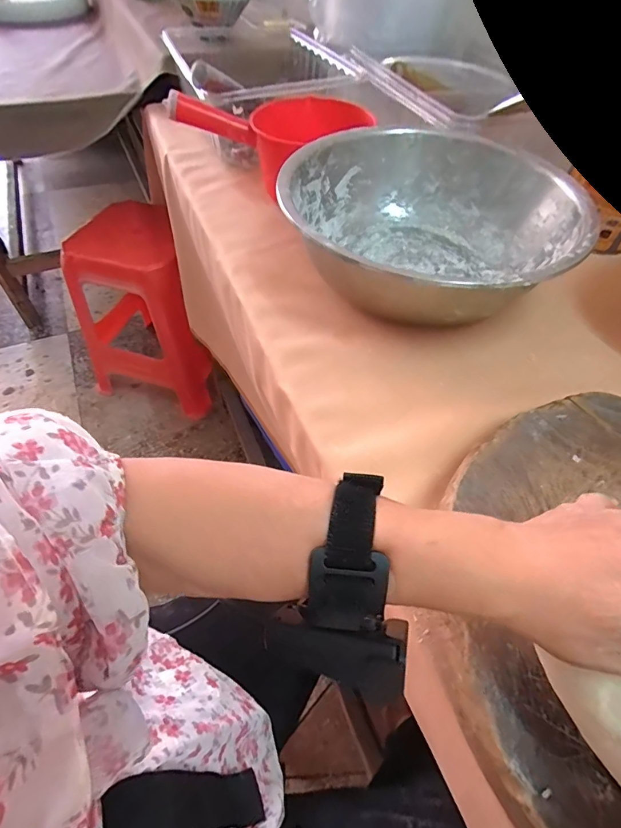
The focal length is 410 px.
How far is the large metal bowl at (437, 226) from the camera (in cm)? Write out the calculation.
Endpoints: (278, 206), (599, 220)
True size: about 40.7 cm
Apparent size = sqrt((599 - 278)^2 + (220 - 206)^2) = 321 px
Distance from the camera = focal length * true size / apparent size = 410 * 40.7 / 321 = 52.0 cm
